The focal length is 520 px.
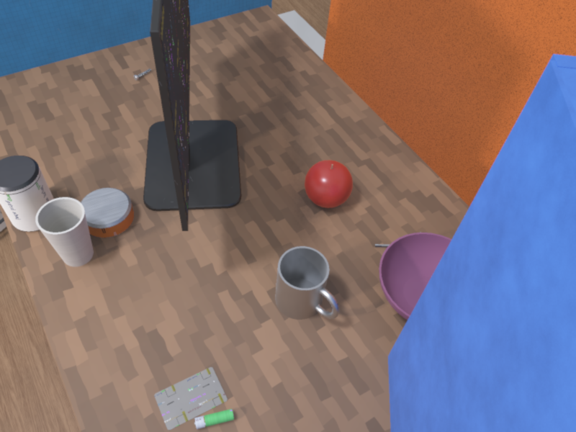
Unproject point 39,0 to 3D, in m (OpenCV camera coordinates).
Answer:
(-0.484, -0.421, 1.022)

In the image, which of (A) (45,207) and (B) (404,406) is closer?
(B) (404,406)

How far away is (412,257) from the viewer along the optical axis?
857 mm

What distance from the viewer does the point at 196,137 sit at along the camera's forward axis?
100.4 cm

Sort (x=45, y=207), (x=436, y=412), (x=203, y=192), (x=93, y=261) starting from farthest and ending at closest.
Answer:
(x=203, y=192), (x=93, y=261), (x=45, y=207), (x=436, y=412)

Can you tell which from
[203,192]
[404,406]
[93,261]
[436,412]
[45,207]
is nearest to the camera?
[436,412]

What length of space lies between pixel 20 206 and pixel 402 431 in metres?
0.64

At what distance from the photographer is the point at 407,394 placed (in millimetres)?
641

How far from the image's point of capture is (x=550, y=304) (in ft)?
1.07

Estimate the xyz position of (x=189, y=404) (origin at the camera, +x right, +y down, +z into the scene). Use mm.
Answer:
(-134, 255, 708)

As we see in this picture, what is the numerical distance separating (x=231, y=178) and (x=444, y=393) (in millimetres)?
563

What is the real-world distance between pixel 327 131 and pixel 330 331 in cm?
43.5

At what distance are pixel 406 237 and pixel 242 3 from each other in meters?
0.77

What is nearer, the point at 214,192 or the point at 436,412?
the point at 436,412

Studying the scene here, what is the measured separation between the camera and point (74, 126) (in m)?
1.01

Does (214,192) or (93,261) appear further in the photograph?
(214,192)

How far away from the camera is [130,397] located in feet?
2.33

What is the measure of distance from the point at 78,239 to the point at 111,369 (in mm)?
196

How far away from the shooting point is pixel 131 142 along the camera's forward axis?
3.275 ft

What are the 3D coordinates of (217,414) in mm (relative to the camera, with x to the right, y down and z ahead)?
(-93, 262, 690)

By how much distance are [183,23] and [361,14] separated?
679mm

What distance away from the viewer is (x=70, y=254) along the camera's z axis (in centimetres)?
79.2

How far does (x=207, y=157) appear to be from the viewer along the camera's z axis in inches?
38.37
